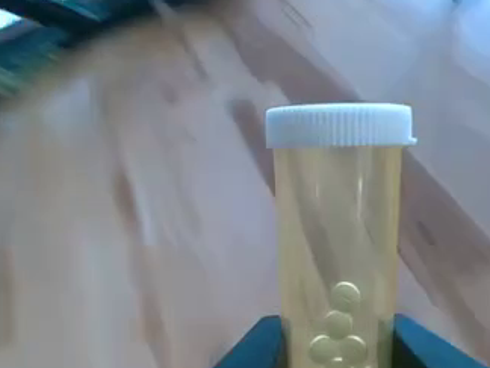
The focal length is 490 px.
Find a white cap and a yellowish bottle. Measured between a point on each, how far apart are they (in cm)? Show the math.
White cap: pixel (313, 124), depth: about 8.5 cm
Yellowish bottle: pixel (336, 143), depth: about 8.5 cm
Offset across the image: about 0.5 cm
Depth offset = 8.5 - 8.5 = 0.0 cm
Total distance = sqrt(offset across the image^2 + depth offset^2) = sqrt(0.5^2 + 0.0^2) = 0.5 cm
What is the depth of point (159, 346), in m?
0.264
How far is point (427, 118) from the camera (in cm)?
31.3
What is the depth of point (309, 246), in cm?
9.1
